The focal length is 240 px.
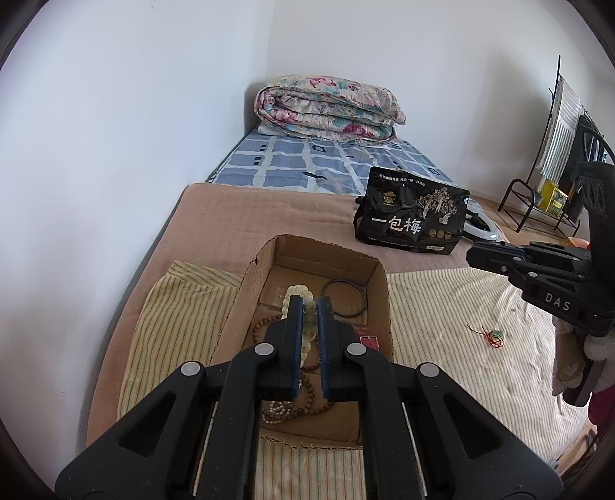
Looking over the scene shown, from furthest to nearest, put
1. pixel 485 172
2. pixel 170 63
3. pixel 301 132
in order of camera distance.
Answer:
pixel 485 172, pixel 301 132, pixel 170 63

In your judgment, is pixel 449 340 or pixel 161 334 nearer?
pixel 161 334

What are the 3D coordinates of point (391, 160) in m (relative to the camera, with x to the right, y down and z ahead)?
(0.390, -0.383, 1.012)

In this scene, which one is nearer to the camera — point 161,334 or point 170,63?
point 161,334

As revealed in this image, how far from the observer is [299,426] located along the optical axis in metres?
0.20

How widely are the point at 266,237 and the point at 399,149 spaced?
1.16 m

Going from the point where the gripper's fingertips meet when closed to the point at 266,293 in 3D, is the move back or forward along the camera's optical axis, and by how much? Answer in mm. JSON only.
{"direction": "forward", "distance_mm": 195}

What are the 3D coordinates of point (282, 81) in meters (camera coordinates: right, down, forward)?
(-0.116, -0.724, 0.889)

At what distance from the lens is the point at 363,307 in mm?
336

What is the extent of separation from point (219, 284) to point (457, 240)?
47.9cm

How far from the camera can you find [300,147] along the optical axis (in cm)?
93.3

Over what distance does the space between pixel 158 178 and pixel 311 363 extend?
414 millimetres

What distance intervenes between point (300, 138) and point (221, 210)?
0.73 meters

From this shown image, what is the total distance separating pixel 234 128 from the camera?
0.85 metres

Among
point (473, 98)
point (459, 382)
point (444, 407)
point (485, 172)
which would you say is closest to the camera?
point (444, 407)

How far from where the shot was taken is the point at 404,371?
6.9cm

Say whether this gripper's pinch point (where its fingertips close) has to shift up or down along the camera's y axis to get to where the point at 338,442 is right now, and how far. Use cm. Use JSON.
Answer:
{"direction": "down", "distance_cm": 17.9}

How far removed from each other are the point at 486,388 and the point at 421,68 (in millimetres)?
1782

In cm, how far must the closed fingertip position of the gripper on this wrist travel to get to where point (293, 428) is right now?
17.5

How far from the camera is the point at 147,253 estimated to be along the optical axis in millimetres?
368

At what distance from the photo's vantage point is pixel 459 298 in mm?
372

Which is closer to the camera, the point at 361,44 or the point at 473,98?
the point at 361,44

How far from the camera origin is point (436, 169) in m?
1.08

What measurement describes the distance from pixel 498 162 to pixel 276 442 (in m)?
2.46

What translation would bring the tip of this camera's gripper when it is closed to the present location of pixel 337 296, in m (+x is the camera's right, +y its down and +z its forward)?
(0.044, 0.045, 0.215)

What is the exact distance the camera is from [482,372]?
25.2cm

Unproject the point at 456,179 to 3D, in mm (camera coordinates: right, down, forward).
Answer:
(1300, -555, 1728)
